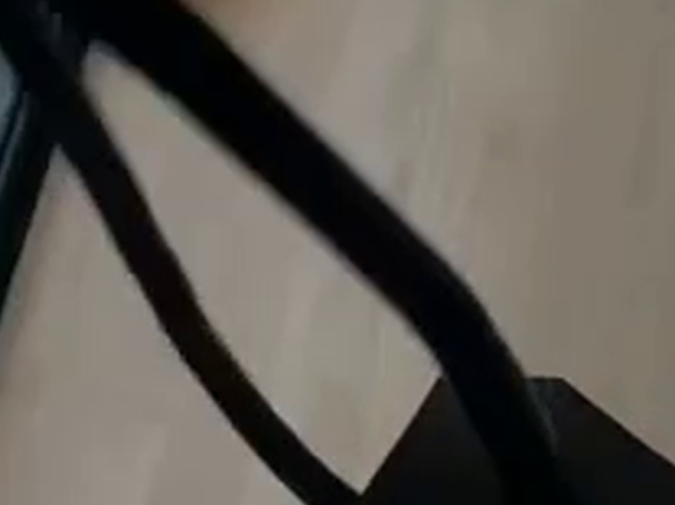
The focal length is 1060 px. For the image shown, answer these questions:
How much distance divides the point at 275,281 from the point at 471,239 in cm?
8.2

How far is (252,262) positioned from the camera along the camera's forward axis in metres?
0.397

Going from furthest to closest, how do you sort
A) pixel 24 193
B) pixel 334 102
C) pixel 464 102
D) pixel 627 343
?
1. pixel 24 193
2. pixel 334 102
3. pixel 464 102
4. pixel 627 343

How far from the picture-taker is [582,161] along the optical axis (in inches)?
12.66

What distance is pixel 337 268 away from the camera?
0.368m

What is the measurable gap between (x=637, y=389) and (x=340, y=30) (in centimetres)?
19.8

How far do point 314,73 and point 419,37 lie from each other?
49 millimetres

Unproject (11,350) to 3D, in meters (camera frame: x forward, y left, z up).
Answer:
(0.470, 0.141, -0.042)

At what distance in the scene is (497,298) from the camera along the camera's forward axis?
0.323 metres

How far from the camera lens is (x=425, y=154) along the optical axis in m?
0.363

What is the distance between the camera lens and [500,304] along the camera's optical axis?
32.2 cm

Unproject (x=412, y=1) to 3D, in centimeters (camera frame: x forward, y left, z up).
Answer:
(39.6, -2.9, 9.5)

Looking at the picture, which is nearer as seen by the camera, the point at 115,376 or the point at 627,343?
the point at 627,343

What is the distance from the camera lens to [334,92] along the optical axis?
40.3 centimetres

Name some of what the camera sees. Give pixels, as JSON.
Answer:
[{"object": "strand", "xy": [317, 184]}, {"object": "cord", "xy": [494, 415]}]

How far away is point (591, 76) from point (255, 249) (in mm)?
141

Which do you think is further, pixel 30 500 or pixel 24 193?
pixel 24 193

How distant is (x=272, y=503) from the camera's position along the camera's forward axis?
1.145ft
